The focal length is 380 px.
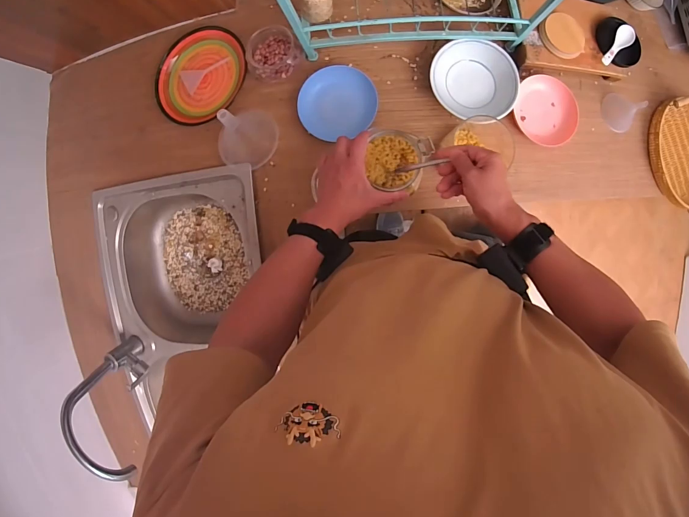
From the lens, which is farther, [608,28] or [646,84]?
[646,84]

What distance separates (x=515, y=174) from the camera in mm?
644

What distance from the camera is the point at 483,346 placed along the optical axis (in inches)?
10.75

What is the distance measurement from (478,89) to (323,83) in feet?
0.943

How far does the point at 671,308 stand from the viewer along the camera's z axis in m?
1.587

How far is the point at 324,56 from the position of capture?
2.104 ft

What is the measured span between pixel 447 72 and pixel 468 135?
0.408 ft

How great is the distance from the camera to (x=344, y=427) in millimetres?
215

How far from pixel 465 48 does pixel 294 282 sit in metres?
0.499

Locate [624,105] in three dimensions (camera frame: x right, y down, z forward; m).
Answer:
(0.607, -0.332, 0.603)

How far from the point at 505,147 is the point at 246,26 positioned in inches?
22.78

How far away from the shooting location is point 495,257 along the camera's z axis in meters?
0.430

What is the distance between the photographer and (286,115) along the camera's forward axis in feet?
2.189

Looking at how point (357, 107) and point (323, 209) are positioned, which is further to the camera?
point (357, 107)

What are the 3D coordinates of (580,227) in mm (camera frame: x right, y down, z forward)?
(1098, -135, 1501)

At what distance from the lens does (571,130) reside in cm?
61.5

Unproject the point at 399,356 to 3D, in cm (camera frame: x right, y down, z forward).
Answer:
(4.0, 7.3, 27.0)

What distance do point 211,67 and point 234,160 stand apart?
0.205 m

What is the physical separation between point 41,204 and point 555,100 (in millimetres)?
1234

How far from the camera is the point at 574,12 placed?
54.7 cm
